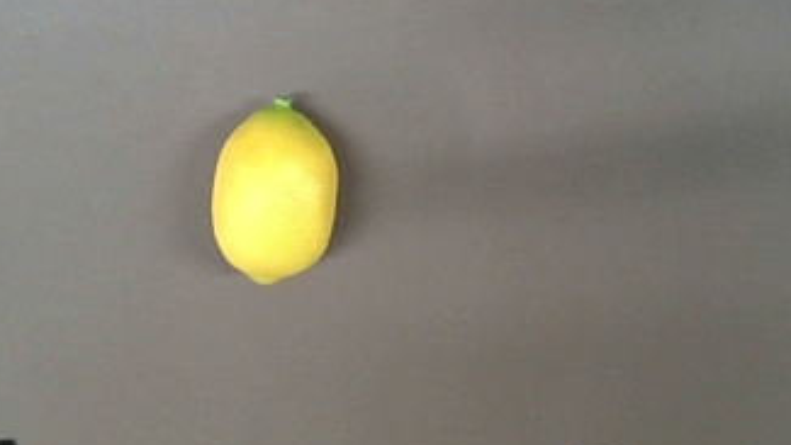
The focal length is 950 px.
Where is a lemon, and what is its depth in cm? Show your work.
Pixel: (278, 176)
Edge pixels: (275, 103), (275, 280)
Size in pixels = 280 - 103 = 177 px
Physical size ≈ 8.8 cm
Depth = focal length * physical size / size in pixels = 950 * 8.8 / 177 = 47.2 cm
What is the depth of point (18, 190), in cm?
50.7
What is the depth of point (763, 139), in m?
0.51
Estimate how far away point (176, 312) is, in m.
0.52
